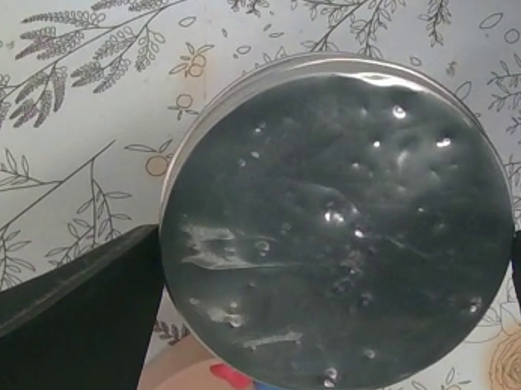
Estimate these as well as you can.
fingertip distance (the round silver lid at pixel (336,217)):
1.7 centimetres
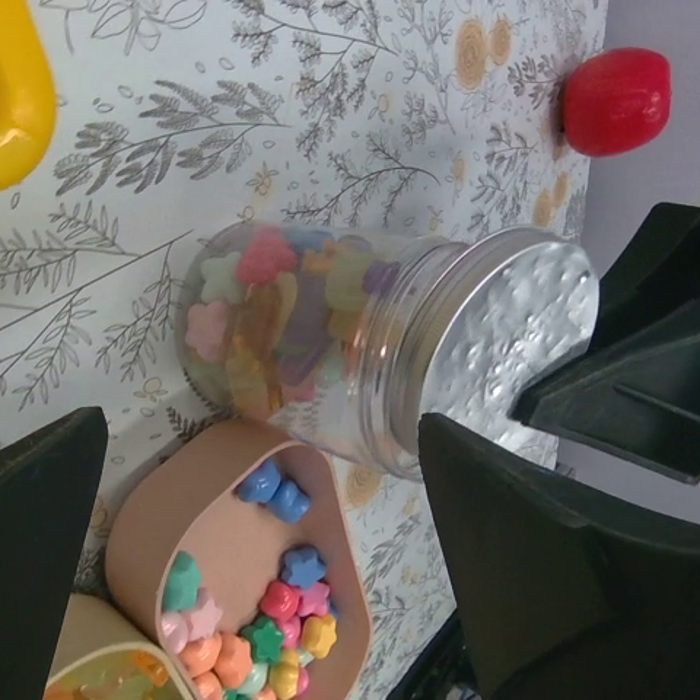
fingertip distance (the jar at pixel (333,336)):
5.0 centimetres
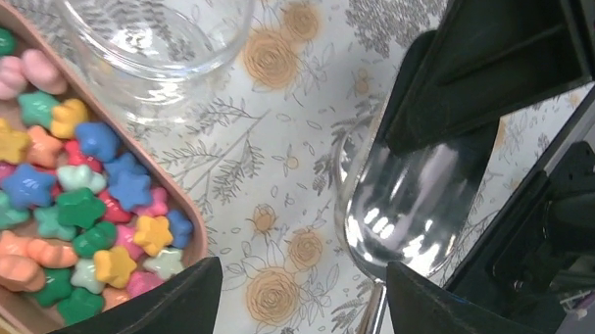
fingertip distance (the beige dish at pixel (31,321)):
14.3 centimetres
